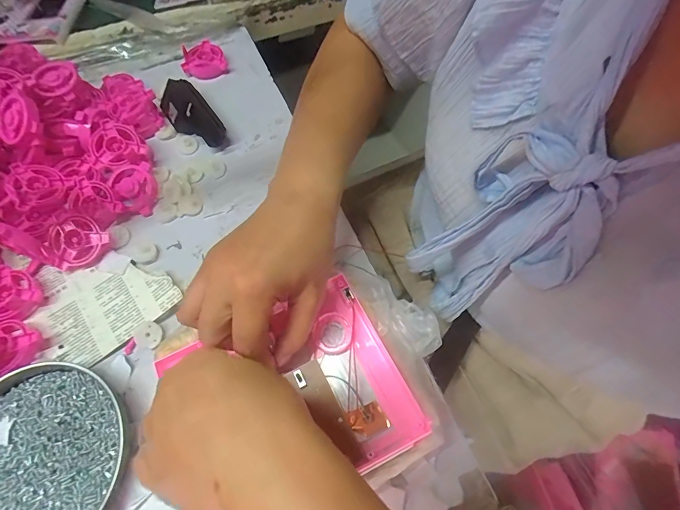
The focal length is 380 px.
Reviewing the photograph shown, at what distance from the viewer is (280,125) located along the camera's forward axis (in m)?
0.441

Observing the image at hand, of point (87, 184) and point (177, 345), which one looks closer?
point (177, 345)

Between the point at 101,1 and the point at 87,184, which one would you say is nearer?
the point at 87,184

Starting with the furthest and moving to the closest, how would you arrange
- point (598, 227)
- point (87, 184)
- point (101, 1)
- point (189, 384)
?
point (101, 1), point (87, 184), point (598, 227), point (189, 384)

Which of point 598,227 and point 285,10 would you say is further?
point 285,10

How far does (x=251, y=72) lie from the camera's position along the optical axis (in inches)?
18.66

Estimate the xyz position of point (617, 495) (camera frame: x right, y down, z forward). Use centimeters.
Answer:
(42.5, 37.2, 62.2)

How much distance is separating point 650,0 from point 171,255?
36.8cm

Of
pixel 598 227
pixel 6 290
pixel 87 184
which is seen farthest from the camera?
pixel 87 184

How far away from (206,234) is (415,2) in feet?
0.875

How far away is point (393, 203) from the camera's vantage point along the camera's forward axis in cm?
49.5

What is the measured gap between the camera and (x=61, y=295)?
0.337 metres

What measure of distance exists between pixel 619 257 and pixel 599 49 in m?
0.102

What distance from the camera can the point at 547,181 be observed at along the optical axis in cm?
21.7

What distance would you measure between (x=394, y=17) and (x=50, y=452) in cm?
42.1

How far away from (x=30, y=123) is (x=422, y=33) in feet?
1.165

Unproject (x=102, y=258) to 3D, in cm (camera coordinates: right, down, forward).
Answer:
(-22.8, 0.4, 35.0)

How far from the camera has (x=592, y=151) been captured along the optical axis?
7.91 inches

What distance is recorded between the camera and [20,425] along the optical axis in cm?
27.6

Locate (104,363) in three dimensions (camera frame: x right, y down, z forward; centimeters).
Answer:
(-20.2, 9.3, 31.2)

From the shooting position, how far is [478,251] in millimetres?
291

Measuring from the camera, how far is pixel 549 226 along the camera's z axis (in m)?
0.224

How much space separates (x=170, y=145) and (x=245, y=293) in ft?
0.939
